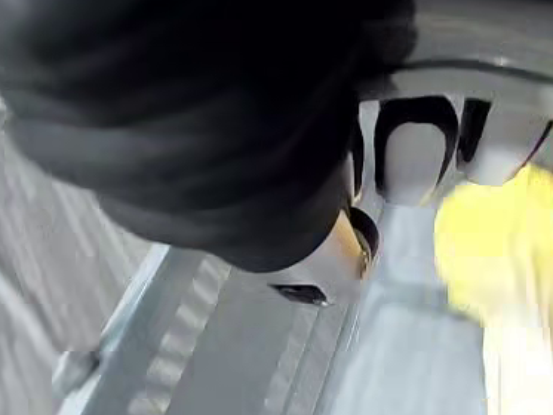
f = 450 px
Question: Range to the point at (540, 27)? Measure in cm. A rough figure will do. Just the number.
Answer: 6

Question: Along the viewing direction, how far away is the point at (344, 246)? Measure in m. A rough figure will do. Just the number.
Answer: 0.09

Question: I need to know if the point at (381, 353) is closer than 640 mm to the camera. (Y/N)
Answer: Y.

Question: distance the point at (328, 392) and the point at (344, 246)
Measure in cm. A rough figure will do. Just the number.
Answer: 25

